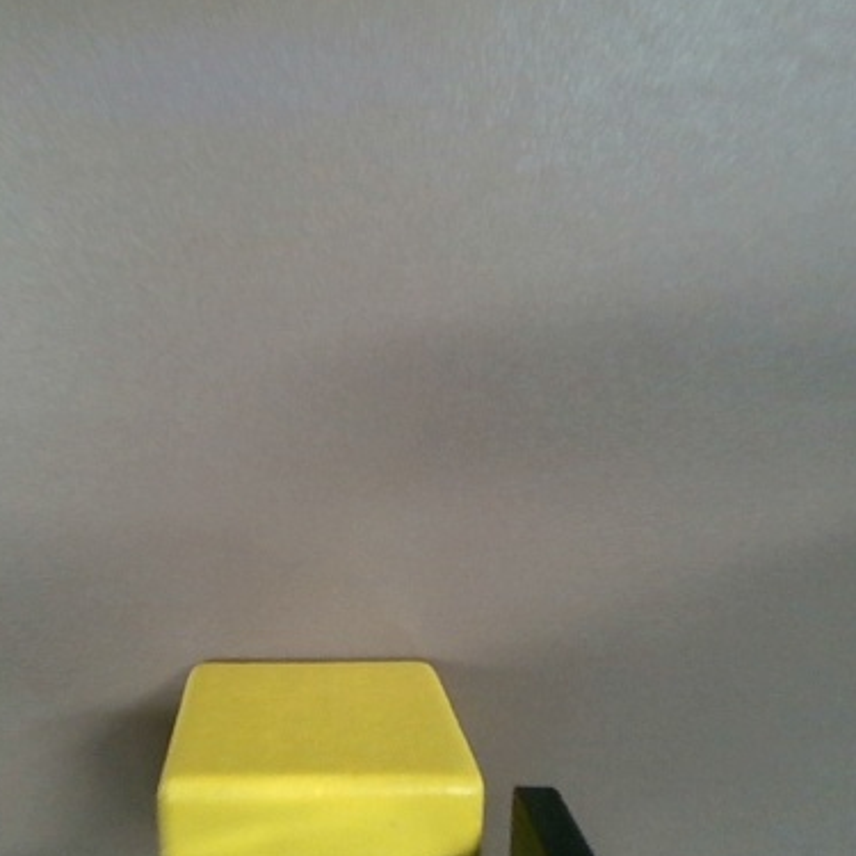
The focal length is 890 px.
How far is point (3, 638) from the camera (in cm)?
17.8
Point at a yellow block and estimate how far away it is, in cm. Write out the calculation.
Position in the image: (320, 781)
Edge pixels: (160, 846), (478, 846)
Apparent span = 478 - 160 = 318 px
Physical span ≈ 4.9 cm
Distance = focal length × physical span / apparent span = 890 × 4.9 / 318 = 13.7 cm
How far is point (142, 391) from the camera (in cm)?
17.0
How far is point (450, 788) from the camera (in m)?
0.137
